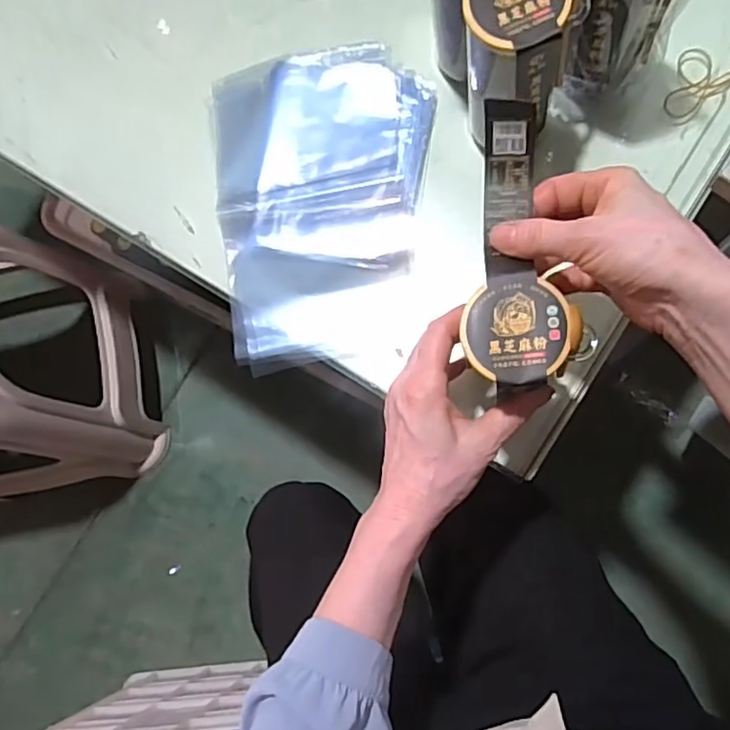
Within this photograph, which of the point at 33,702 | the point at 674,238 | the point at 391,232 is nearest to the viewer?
the point at 674,238

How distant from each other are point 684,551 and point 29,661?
1201mm

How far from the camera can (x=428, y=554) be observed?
1.898 feet

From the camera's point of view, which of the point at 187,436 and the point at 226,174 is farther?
the point at 187,436

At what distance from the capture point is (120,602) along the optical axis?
113.2 cm

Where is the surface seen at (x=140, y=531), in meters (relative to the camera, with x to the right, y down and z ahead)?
(-0.411, 0.314, 1.144)

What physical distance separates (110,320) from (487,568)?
794mm

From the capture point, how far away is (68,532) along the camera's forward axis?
3.845 feet

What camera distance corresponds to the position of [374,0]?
56.9cm

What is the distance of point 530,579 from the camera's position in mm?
531

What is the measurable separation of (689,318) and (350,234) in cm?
28.8

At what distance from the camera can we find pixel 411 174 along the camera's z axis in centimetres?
52.6

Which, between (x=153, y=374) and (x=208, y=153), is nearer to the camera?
(x=208, y=153)

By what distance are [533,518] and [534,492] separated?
0.025 m

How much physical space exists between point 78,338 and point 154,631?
54.1 cm

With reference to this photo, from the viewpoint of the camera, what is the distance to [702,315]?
12.50 inches

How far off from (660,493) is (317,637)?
2.713 feet

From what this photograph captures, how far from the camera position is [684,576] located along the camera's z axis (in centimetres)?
95.4

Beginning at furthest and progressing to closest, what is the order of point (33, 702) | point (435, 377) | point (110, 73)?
1. point (33, 702)
2. point (110, 73)
3. point (435, 377)

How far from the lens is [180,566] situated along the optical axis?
1.111 metres

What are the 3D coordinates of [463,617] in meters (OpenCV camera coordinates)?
(0.095, 0.241, 0.547)

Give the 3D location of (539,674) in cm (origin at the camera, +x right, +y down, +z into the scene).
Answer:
(15.4, 27.3, 49.6)

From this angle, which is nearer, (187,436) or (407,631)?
(407,631)
